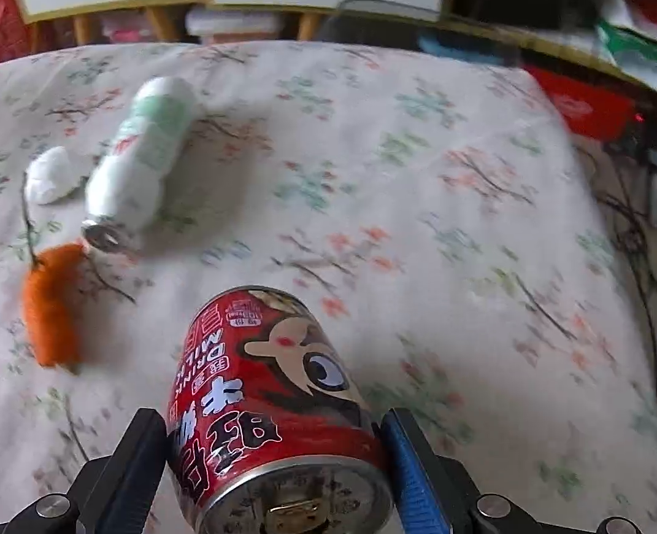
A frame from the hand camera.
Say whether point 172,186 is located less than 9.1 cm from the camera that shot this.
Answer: no
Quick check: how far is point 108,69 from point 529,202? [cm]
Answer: 30.7 cm
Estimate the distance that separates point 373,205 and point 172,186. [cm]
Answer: 10.8 cm
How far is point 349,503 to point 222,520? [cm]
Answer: 3.1 cm
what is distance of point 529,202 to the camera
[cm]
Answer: 21.6 cm
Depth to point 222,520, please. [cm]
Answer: 7.9 cm
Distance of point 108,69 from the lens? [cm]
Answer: 26.0 cm
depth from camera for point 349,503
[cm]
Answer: 8.9 cm
